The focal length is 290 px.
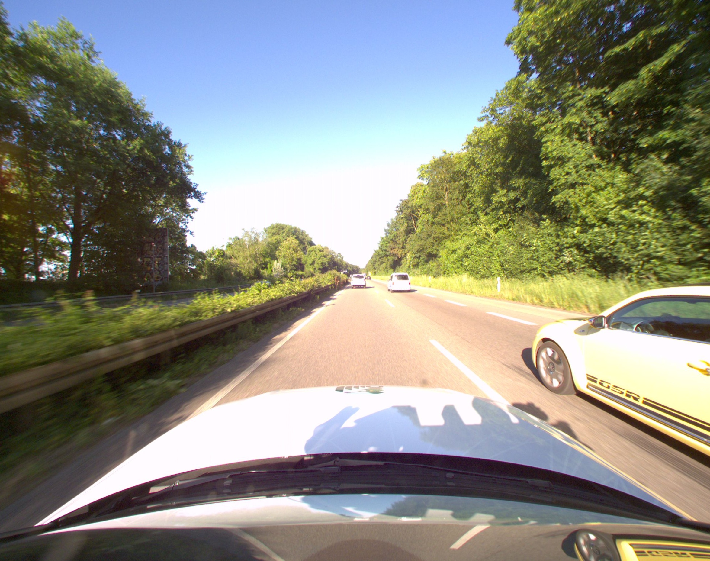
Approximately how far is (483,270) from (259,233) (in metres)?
48.9

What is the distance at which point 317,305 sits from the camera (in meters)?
15.2

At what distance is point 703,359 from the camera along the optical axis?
219cm

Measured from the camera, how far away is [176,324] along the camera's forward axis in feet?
14.9

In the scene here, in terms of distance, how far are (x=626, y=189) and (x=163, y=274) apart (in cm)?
3373

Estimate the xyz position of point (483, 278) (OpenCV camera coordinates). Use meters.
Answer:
(11.52, -0.23, 26.41)

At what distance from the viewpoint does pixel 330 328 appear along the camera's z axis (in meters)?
8.53

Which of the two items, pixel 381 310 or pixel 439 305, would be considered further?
pixel 439 305

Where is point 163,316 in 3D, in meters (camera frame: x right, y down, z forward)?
(-3.03, 0.56, 4.65)

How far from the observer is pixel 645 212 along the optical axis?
446 inches

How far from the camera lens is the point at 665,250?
10335 mm

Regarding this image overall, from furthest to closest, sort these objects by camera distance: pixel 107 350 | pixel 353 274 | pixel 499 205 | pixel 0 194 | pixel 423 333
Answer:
pixel 353 274
pixel 499 205
pixel 0 194
pixel 423 333
pixel 107 350

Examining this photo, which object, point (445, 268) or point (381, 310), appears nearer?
point (381, 310)

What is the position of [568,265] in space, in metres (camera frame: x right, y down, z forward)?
(11.80, -0.79, 16.18)

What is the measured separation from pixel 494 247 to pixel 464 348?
854 inches

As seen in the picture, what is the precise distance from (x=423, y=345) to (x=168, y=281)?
27565 mm

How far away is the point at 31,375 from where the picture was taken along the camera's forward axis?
260 centimetres

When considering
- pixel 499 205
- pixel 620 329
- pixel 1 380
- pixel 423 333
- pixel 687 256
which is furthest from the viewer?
pixel 499 205

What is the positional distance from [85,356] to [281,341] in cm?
409

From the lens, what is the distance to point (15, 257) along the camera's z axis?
16986mm

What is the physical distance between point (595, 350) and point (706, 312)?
973 mm

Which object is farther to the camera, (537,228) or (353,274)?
(353,274)

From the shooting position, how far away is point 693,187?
30.0 ft
